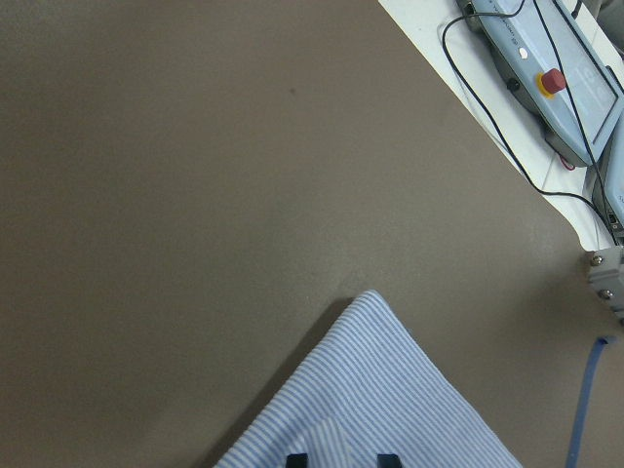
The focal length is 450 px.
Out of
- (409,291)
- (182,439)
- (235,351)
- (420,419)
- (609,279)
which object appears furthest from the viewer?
(609,279)

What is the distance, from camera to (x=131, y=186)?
0.602 feet

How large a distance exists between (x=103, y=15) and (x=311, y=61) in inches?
4.32

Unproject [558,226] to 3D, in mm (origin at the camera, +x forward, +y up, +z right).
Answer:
(347, 8, 188)

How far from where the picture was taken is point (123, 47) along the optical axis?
19.9cm

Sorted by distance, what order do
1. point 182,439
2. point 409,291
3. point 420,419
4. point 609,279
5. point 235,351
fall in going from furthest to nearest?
point 609,279 → point 409,291 → point 420,419 → point 235,351 → point 182,439

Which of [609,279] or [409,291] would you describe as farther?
[609,279]

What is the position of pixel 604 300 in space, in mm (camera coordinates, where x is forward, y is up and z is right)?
(344, -49, 222)

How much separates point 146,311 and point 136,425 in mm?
40

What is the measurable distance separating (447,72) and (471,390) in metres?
0.393

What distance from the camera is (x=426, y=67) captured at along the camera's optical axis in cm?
31.8

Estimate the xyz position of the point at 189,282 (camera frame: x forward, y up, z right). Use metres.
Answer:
(0.185, -0.019, -0.050)

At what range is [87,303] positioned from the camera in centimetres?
16.3

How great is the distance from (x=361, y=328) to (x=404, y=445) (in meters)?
0.057

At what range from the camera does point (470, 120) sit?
0.328 meters

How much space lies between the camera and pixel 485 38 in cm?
58.7

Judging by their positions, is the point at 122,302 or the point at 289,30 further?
the point at 289,30

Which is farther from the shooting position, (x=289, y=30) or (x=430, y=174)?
(x=430, y=174)

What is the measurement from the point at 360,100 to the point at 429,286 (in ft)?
0.383

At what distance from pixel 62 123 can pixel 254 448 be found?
0.479ft

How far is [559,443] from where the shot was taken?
0.280 m

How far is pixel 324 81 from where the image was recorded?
0.260 m

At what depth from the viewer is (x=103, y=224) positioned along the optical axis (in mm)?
174
